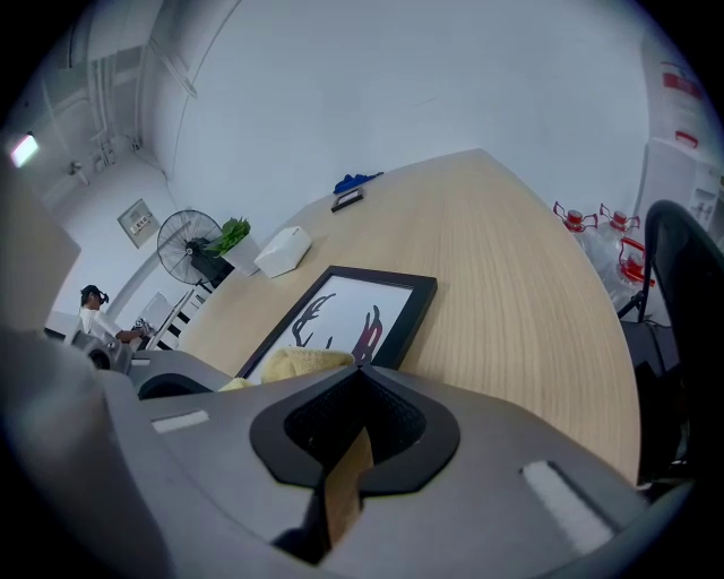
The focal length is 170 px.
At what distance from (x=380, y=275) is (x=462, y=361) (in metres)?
0.11

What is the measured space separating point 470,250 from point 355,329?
0.15 metres

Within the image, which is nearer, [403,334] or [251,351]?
[403,334]

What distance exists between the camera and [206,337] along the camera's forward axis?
1.043 feet

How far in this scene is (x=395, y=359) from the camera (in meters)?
0.11

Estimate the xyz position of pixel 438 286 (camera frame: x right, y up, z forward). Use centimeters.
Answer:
(7.2, -0.3, 15.4)

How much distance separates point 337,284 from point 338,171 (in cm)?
83.1

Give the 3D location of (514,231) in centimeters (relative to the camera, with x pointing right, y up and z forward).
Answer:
(17.6, 6.0, 15.5)

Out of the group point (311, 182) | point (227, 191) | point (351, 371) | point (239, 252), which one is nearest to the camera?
point (351, 371)

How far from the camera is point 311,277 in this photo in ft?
0.91

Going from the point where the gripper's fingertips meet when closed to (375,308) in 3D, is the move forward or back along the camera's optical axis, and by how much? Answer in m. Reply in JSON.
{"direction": "forward", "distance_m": 0.052}

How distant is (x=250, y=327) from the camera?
252mm

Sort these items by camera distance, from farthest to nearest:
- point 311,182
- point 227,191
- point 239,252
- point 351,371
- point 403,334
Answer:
point 227,191 > point 311,182 > point 239,252 > point 403,334 > point 351,371

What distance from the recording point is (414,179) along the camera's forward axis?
45.3cm

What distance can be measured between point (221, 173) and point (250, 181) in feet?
1.29

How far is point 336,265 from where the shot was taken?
27.0cm

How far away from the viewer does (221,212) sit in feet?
4.65

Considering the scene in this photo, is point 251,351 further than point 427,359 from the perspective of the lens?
Yes

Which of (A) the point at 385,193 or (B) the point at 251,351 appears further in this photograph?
(A) the point at 385,193

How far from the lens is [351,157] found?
2.373 feet

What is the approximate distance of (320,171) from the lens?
32.31 inches

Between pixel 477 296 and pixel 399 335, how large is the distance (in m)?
0.07

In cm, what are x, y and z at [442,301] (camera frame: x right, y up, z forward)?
(7.1, -1.6, 14.1)

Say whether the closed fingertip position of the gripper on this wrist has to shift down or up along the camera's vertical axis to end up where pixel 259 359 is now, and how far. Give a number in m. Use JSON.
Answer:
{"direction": "down", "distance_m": 0.038}

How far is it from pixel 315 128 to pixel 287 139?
0.624 feet

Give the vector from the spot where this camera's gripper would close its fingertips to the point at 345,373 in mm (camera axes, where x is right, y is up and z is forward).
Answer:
(-3, -1, -12)

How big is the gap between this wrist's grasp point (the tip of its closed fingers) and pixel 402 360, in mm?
38
